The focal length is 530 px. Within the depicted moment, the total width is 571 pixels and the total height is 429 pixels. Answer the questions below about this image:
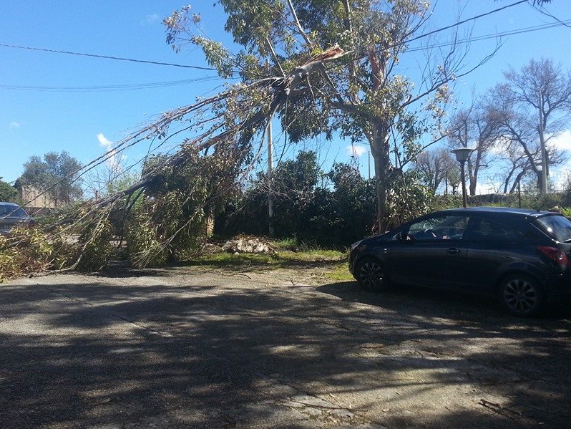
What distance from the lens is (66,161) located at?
219 ft

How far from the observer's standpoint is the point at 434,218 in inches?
353

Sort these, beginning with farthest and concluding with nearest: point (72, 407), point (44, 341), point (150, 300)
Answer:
point (150, 300) > point (44, 341) > point (72, 407)

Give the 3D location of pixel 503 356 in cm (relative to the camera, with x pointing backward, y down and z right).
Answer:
(-595, 154, 237)

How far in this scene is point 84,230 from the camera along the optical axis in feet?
37.7

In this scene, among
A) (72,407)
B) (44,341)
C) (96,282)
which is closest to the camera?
(72,407)

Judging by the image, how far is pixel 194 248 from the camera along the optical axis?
13439 mm

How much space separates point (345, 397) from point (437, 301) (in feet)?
14.8

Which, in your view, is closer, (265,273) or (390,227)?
(265,273)

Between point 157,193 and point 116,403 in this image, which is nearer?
point 116,403

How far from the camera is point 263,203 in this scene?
780 inches

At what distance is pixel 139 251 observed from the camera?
11779 millimetres

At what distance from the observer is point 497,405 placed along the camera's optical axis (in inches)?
182

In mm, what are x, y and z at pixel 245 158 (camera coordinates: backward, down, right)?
(-13117, -1378, -998)

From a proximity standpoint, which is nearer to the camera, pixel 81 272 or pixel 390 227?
pixel 81 272

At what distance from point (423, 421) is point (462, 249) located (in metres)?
4.47

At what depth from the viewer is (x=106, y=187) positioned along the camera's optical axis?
40.1ft

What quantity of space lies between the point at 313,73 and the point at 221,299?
287 inches

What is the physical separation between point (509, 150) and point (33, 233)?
35149mm

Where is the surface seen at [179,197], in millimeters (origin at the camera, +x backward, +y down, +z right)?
(-12138, -394, -2431)

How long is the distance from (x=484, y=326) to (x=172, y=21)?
11533 mm

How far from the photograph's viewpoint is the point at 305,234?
19167mm

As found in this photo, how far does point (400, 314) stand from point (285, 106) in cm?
752
